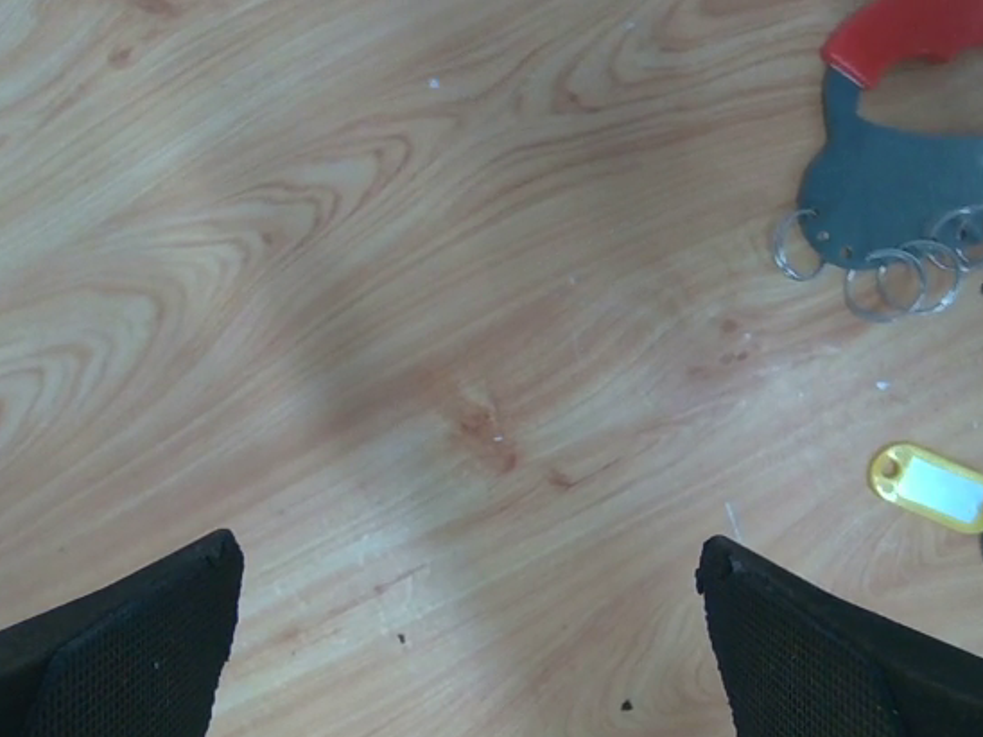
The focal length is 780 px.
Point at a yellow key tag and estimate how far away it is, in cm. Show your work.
Position in the image: (921, 481)
Edge pixels: (925, 515), (948, 461)
Span in pixels = √((948 − 925)² + (515 − 461)²) = 59 px
Physical span ≈ 2.1 cm
Distance = focal length × physical span / span in pixels = 780 × 2.1 / 59 = 27.8 cm
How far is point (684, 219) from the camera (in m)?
0.258
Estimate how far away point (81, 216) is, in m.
0.258
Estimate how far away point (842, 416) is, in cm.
27.0
